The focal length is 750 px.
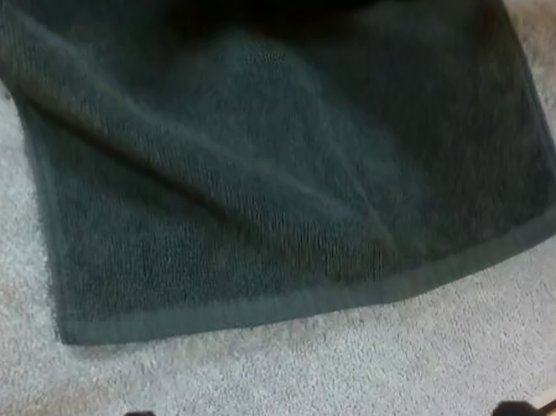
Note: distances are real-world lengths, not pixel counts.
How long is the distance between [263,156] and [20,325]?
0.428 feet

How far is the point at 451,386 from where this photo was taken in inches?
14.66

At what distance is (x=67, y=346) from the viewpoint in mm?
311

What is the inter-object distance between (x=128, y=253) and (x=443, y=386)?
16.9cm

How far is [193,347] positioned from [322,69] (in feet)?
0.495

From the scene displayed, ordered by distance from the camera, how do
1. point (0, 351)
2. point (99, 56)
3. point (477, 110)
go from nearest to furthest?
point (0, 351)
point (99, 56)
point (477, 110)

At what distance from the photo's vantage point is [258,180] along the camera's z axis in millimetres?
352

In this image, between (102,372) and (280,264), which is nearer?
(102,372)

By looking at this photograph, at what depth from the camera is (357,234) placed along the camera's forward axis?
0.367 metres

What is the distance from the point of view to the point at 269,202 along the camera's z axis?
351 millimetres

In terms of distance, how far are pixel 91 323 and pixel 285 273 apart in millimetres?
90

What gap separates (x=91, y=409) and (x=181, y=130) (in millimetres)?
127

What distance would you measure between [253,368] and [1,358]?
10.5cm

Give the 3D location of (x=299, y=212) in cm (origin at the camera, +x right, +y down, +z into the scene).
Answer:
(1.0, 0.2, 35.6)

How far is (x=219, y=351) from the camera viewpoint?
0.334 metres

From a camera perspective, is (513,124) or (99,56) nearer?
(99,56)

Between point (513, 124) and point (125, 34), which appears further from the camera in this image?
point (513, 124)

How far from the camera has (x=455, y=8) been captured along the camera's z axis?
0.414m

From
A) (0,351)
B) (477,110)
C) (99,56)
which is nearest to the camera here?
(0,351)

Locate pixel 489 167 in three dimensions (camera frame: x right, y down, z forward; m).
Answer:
(0.114, -0.022, 0.406)

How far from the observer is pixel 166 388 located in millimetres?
322

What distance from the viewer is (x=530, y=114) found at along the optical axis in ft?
1.387

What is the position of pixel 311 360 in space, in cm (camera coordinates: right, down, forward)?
(1.6, 7.1, 34.9)
